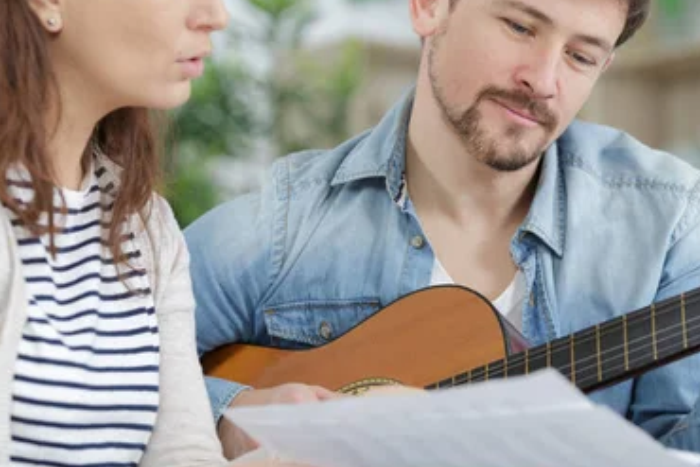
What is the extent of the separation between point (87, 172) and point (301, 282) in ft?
1.71

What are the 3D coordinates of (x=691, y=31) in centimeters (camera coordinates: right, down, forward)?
(105, -62, 452)

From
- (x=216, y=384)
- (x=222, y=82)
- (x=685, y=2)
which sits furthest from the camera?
(x=685, y=2)

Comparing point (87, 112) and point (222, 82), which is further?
point (222, 82)

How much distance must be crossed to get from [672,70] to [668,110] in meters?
0.16

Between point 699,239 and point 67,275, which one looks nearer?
point 67,275

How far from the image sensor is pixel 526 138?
73.0 inches

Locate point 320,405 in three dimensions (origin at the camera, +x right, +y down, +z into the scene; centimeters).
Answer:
(-2, 13, 111)

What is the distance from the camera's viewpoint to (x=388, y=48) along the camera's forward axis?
429 centimetres

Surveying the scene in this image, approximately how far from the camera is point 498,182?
195cm

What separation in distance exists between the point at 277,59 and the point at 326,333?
220 cm

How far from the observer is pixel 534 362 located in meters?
1.61

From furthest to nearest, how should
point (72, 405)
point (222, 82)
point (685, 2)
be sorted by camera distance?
point (685, 2)
point (222, 82)
point (72, 405)

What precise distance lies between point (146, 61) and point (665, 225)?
0.78m

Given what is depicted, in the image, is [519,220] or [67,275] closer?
[67,275]

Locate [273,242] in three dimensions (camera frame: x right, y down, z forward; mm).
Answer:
(-102, 13, 1967)

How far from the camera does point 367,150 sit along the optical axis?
6.61 feet

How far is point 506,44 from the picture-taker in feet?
6.12

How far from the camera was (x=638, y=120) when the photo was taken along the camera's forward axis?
4519 mm

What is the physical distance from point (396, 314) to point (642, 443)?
77 cm

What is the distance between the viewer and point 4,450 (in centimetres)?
124

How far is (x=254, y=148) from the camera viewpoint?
382 cm

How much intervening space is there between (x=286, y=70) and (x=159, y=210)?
2469mm
